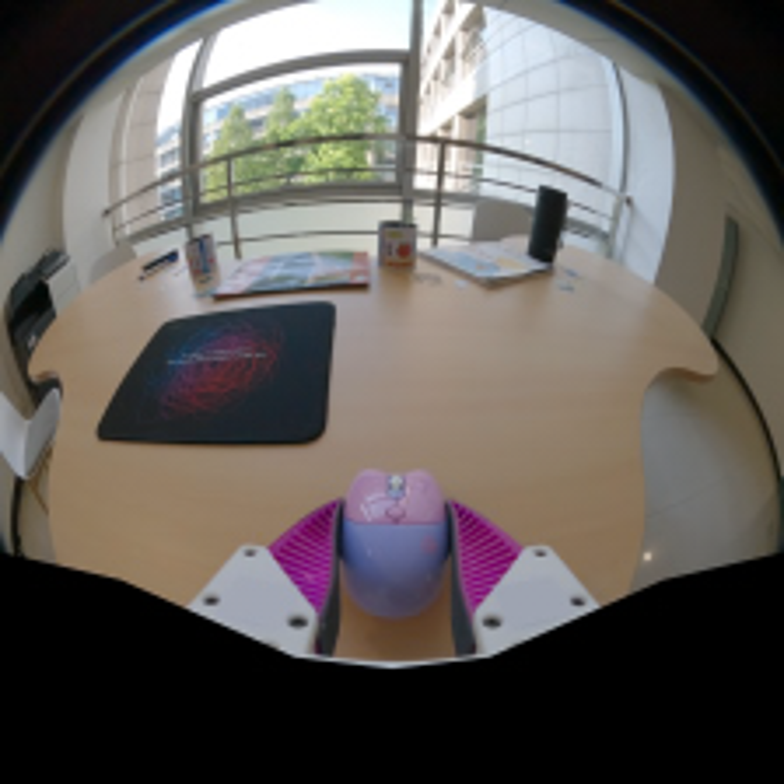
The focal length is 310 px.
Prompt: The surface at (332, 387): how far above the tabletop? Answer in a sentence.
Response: Relative to the tabletop, the height of the surface at (332, 387) is 0.0 inches.

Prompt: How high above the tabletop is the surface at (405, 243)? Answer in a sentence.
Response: Relative to the tabletop, the height of the surface at (405, 243) is 2.1 inches.

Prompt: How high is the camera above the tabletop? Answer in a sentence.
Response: The lens's height over the tabletop is 8.1 inches.

